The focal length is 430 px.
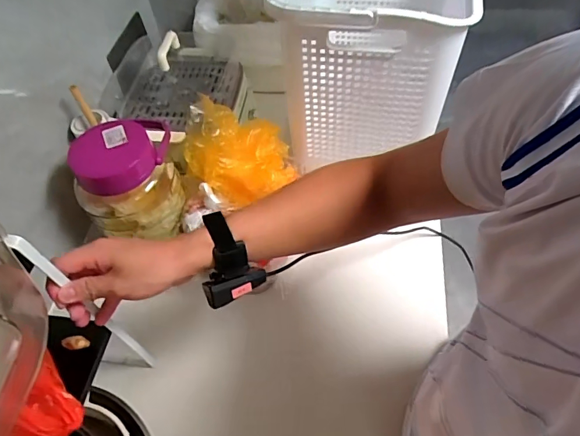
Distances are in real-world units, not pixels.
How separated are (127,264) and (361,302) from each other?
40.2 centimetres

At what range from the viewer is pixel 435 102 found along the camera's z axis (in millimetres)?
661

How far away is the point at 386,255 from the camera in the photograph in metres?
0.705

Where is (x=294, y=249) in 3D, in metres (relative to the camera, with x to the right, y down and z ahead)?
(0.006, 0.035, 0.479)

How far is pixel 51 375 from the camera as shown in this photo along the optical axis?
464 mm

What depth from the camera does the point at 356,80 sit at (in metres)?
0.634

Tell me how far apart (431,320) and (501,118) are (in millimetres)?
456

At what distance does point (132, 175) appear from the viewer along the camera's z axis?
607 mm

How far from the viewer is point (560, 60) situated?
274 mm

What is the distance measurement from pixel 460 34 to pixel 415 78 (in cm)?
8.2

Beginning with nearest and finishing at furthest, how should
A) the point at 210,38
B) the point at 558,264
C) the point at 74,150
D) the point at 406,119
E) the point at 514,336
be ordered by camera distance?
the point at 558,264
the point at 514,336
the point at 74,150
the point at 406,119
the point at 210,38

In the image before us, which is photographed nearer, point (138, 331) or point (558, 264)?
point (558, 264)

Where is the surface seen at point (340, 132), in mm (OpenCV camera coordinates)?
(85, -144, 721)

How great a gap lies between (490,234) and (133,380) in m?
0.562

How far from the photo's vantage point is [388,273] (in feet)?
2.316

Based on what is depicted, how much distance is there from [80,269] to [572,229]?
1.392 feet

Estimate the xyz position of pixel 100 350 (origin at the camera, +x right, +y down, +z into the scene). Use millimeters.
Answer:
(-237, 166, 538)

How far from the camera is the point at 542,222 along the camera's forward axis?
0.254 m

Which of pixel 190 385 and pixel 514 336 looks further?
pixel 190 385

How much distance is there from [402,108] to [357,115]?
7.0 cm

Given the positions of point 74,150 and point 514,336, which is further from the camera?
point 74,150

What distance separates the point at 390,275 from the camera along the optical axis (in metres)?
0.706

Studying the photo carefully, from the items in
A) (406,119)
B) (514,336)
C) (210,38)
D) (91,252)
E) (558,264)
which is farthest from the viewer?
(210,38)
